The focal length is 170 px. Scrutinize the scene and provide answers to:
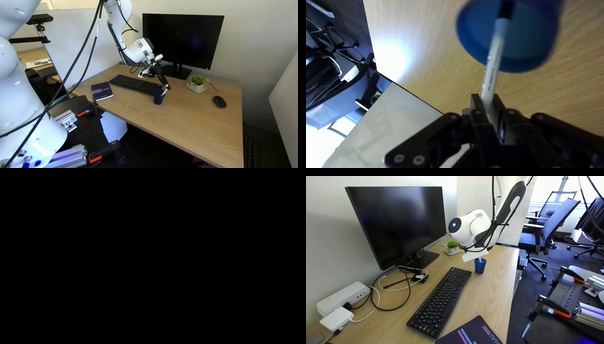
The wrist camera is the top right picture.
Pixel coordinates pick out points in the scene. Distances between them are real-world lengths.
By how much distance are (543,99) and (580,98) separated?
50mm

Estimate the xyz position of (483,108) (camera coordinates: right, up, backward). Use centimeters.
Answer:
(2.2, -1.9, -13.5)

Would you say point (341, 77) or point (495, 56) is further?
point (341, 77)

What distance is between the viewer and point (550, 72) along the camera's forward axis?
0.757 feet

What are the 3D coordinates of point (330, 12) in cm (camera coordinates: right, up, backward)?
(-149.3, 87.0, -203.9)

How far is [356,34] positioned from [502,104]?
2530mm

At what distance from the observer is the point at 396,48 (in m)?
0.377

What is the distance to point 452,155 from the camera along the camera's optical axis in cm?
11.8

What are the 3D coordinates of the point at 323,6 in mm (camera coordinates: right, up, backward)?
(-1557, 927, -2025)

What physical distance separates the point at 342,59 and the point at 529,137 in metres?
3.503

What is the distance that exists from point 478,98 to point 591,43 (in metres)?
0.133

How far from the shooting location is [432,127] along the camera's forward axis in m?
0.108

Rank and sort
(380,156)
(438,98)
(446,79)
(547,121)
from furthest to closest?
(380,156) → (438,98) → (446,79) → (547,121)

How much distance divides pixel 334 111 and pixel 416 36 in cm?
144.7

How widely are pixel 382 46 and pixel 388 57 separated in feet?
0.120

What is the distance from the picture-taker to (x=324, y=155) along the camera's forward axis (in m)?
2.590

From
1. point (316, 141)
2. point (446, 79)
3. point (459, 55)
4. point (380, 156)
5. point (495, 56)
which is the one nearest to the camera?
point (495, 56)

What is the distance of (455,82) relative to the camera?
1.227 feet

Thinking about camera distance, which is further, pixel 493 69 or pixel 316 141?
pixel 316 141

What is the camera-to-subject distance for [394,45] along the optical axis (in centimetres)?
36.9

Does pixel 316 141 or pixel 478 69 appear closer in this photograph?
pixel 478 69

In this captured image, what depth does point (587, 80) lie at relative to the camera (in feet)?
0.702

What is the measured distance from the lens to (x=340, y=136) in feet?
8.929
